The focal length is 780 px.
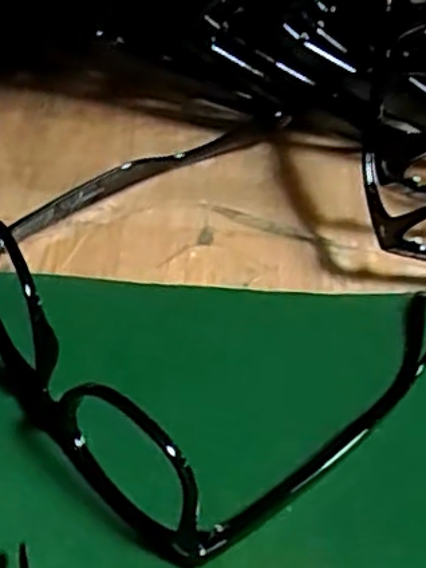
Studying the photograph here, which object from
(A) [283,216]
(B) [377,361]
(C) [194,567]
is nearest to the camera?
(C) [194,567]

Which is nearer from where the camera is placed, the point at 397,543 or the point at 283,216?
the point at 397,543

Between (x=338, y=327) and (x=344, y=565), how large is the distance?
9.0cm

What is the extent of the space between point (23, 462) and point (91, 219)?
0.363 feet

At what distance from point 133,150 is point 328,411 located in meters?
0.149

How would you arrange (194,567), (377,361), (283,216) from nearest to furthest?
(194,567), (377,361), (283,216)

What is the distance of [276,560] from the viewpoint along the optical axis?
0.265 meters

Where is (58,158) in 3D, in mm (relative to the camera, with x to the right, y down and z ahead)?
(-70, -57, 349)

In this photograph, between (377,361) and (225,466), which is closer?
(225,466)

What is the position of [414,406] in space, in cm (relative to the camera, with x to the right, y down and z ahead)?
(7.4, 4.5, 29.9)

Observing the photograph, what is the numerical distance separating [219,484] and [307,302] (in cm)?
8.8

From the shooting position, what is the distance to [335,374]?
0.301m

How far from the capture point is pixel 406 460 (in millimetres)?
287

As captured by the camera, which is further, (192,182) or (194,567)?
(192,182)

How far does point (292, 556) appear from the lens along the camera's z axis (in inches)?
10.47

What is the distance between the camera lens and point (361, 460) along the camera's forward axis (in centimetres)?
28.5

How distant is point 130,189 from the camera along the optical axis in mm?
345

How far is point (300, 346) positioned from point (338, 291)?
0.116ft

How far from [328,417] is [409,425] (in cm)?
2.9

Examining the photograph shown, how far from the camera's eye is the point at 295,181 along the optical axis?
1.171 feet

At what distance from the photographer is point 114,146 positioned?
35.8cm

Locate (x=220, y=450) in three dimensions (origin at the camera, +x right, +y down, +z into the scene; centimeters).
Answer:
(0.2, 5.8, 27.5)

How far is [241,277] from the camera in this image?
32.8 cm
